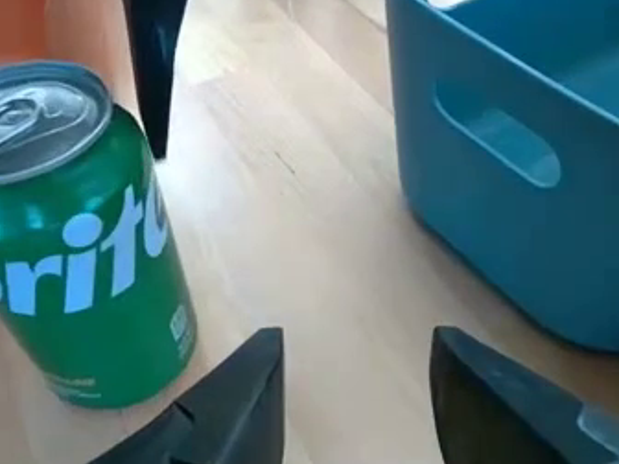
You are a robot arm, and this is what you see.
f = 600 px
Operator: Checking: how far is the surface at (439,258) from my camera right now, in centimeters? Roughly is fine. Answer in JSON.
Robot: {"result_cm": 29}
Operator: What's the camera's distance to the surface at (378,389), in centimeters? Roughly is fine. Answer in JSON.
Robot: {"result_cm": 24}
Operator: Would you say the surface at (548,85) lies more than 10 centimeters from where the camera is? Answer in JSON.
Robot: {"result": true}
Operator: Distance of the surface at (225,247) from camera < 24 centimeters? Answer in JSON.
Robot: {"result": false}
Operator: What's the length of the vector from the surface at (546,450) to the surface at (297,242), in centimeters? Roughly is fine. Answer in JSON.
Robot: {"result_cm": 24}
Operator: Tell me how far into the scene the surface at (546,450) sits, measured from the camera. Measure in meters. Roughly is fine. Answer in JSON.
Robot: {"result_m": 0.07}
